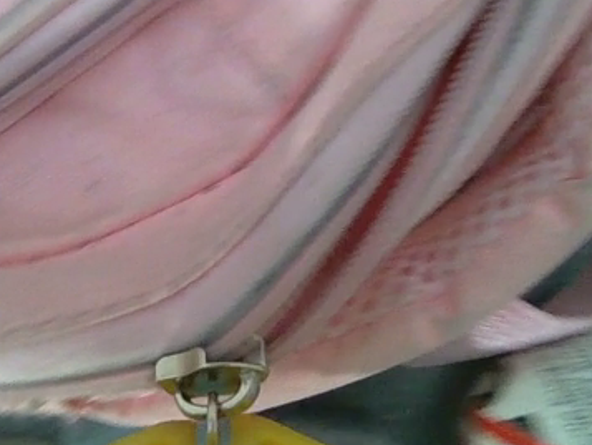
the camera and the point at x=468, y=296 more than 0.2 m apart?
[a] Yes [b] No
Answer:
b
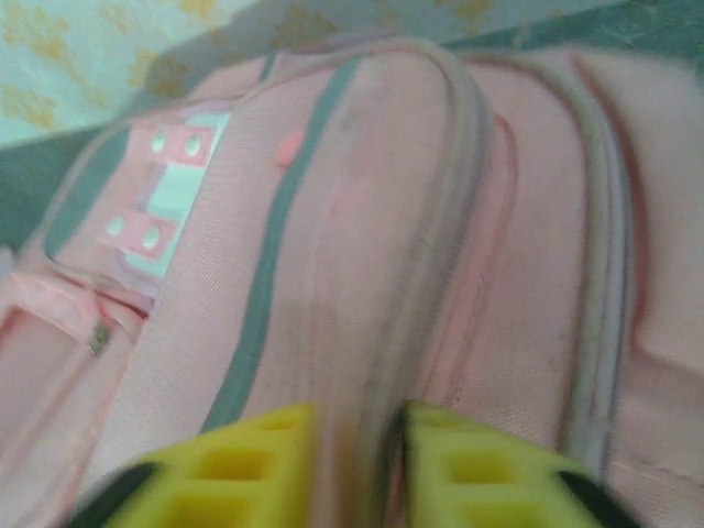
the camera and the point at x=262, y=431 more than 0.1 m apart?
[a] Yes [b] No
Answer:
b
